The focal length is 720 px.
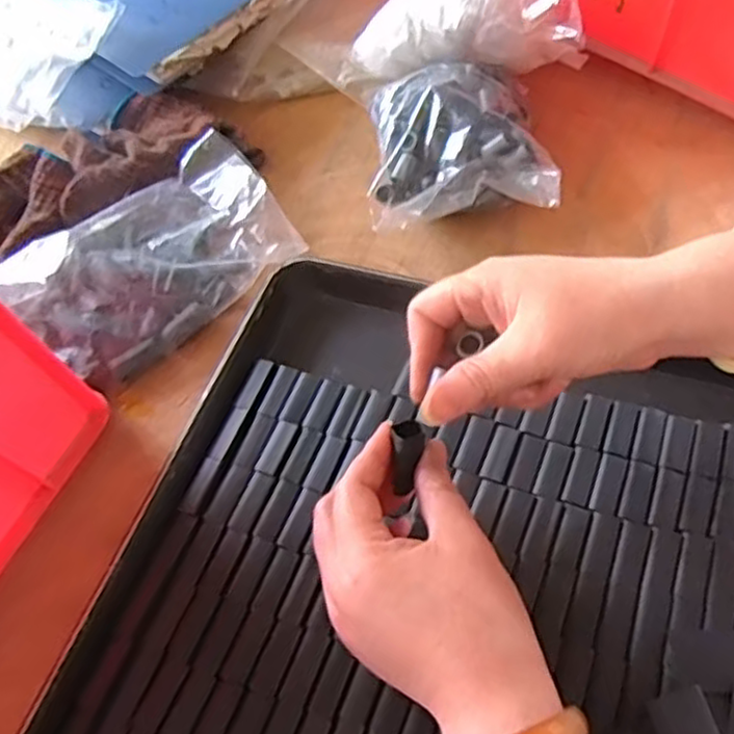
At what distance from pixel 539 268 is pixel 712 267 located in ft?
0.236

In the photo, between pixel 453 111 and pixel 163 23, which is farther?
pixel 163 23

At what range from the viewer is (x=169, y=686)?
0.366 meters

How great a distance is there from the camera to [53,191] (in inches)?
21.12

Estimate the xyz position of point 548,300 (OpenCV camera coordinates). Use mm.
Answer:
(77, -28, 297)

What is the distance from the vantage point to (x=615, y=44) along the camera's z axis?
19.95 inches

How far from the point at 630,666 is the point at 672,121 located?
372 mm

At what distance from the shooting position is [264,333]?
447mm

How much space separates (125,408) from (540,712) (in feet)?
0.987

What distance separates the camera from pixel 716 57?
458 mm

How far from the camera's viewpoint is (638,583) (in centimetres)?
34.4

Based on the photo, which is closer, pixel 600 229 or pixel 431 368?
pixel 431 368

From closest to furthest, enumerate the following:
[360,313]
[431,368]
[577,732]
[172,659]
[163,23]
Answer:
[577,732] → [431,368] → [172,659] → [360,313] → [163,23]

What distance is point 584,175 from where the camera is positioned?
0.493m

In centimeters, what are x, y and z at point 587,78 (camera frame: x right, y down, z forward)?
(16.7, -21.9, 52.0)

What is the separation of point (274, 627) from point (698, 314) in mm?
245

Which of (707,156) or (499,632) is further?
(707,156)

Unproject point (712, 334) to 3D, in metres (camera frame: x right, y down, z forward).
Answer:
(0.148, -0.014, 0.293)

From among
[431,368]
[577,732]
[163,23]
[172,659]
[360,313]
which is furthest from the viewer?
[163,23]

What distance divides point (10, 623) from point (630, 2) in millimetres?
540

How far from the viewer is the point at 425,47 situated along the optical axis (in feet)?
1.638

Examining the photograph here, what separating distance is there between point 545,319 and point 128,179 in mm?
346

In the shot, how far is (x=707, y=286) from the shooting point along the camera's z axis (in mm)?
283
